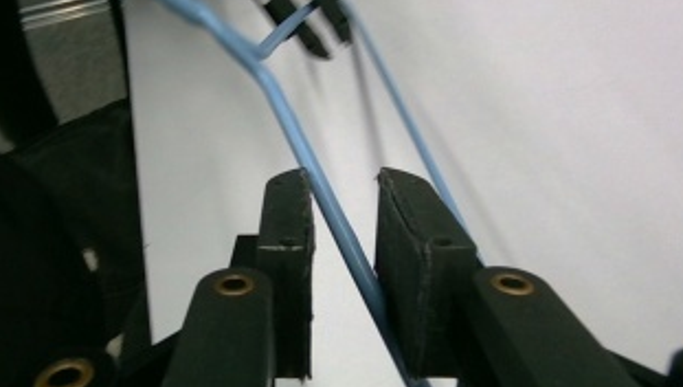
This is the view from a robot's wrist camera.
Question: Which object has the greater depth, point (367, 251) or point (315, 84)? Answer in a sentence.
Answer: It would be point (315, 84).

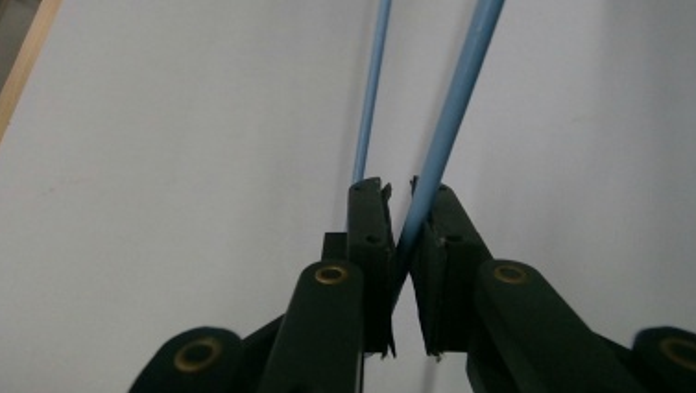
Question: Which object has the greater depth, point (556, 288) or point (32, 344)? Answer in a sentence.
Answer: It would be point (32, 344).

